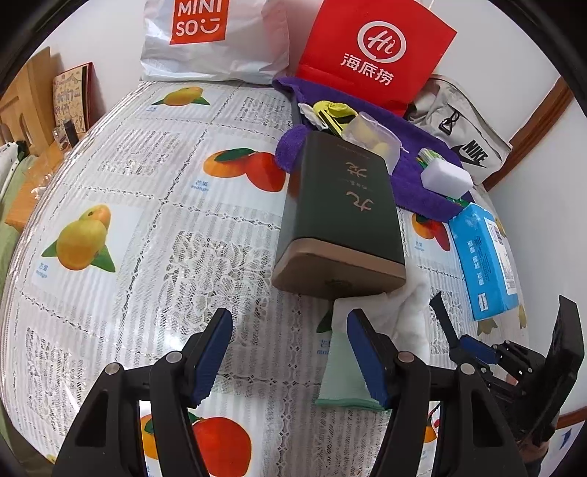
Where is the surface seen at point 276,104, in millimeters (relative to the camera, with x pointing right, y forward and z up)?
(-20, 277, 219)

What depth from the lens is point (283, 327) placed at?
0.503 feet

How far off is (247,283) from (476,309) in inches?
11.44

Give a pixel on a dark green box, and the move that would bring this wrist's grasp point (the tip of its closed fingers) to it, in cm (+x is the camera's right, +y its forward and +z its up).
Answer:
(341, 213), offset (3.1, 0.1, 6.0)

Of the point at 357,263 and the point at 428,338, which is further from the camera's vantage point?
the point at 428,338

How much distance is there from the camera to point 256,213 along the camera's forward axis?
0.187 meters

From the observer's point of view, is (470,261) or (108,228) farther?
(470,261)

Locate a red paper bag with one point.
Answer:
(374, 55)

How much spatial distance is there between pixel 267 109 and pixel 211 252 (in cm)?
22.7

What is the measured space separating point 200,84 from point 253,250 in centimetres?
29.7

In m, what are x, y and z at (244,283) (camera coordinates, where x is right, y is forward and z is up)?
(-0.033, 0.159, -0.021)

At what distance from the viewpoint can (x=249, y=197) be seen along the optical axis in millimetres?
192

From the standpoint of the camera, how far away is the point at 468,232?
24.0 cm

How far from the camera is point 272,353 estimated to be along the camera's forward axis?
5.64 inches

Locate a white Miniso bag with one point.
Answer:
[213, 37]

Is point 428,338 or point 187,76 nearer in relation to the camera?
point 428,338

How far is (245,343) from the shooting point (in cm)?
14.1

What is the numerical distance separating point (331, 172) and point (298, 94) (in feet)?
0.565

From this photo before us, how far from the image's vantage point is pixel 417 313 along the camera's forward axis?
0.468ft

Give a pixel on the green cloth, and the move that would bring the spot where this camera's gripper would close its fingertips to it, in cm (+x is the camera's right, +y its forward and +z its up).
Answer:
[341, 371], offset (3.7, 1.0, -4.7)

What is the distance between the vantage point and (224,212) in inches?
7.03
